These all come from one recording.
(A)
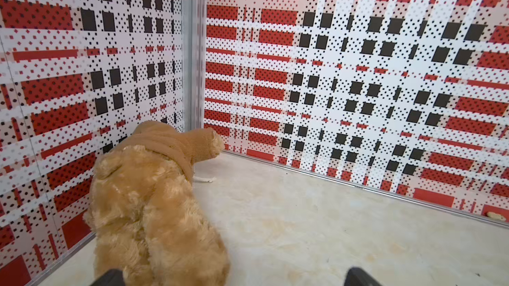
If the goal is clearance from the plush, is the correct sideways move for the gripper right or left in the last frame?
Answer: Right.
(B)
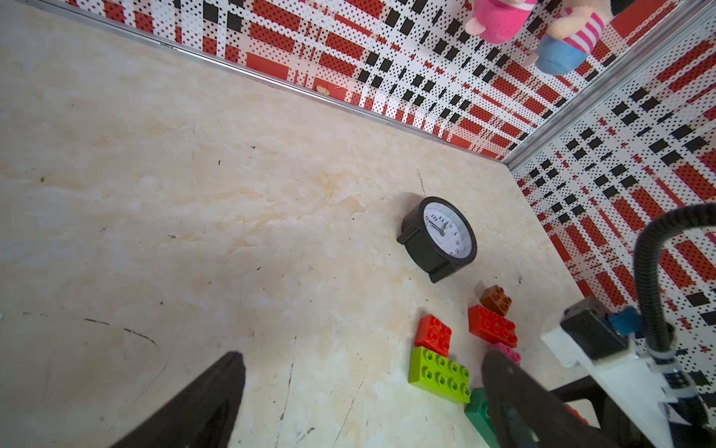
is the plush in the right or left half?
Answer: Right.
